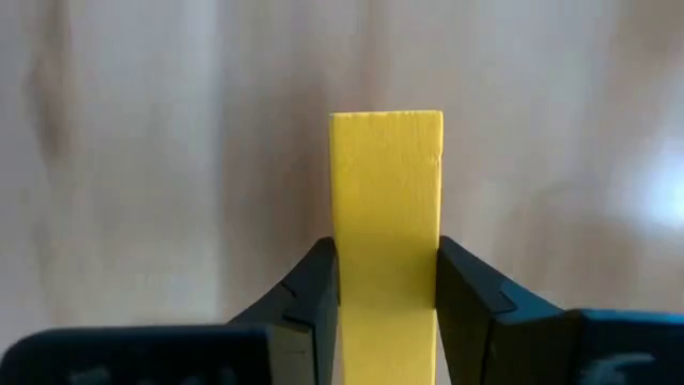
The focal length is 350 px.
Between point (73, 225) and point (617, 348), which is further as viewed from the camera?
point (73, 225)

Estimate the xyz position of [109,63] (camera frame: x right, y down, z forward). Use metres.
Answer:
(-0.075, -0.041, 0.107)

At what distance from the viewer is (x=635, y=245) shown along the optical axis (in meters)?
0.14

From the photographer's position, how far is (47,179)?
0.366 ft

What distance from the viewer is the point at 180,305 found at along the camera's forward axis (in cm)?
12.4

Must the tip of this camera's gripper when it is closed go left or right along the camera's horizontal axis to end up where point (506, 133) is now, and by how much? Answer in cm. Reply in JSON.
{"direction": "right", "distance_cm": 4.7}

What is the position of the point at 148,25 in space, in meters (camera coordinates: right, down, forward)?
(-0.062, -0.052, 0.106)

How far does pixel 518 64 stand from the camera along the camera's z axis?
0.12m

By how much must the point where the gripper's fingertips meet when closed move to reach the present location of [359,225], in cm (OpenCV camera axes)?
(-0.8, -1.0, -1.7)

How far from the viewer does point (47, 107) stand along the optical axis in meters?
0.11

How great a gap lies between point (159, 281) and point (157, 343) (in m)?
0.10

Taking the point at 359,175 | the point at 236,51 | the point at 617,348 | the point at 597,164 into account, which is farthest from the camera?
the point at 597,164

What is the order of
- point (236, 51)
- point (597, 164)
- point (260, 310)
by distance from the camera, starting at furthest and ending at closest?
point (597, 164) → point (236, 51) → point (260, 310)

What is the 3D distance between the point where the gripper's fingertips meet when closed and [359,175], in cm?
3.1

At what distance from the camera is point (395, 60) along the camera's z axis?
0.12 m

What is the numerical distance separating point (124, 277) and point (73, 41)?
7.8 centimetres

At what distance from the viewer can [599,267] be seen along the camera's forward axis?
140 millimetres

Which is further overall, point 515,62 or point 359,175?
point 515,62

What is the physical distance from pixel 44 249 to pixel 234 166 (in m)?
0.07

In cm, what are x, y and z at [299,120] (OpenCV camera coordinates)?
(-1.6, -2.5, 11.6)

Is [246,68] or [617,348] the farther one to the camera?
[246,68]

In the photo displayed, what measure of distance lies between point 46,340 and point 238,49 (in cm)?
9.7

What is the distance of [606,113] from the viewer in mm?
128

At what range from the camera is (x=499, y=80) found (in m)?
0.12

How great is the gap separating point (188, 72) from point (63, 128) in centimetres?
4.4

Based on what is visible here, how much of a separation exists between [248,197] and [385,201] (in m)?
0.05

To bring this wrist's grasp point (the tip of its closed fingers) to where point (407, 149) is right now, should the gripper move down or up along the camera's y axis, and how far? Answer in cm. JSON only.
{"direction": "up", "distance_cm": 3.0}
